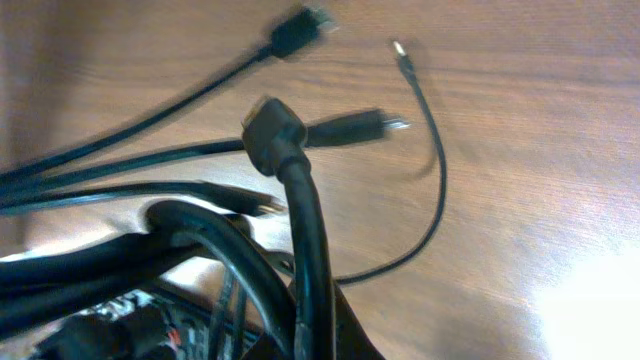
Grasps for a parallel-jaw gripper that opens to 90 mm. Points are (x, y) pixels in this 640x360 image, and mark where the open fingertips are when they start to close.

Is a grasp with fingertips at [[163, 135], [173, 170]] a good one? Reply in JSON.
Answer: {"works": false, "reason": "misses"}

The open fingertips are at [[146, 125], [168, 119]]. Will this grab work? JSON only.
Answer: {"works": false, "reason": "too_narrow"}

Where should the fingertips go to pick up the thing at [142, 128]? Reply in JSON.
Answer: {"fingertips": [[144, 116], [150, 138]]}

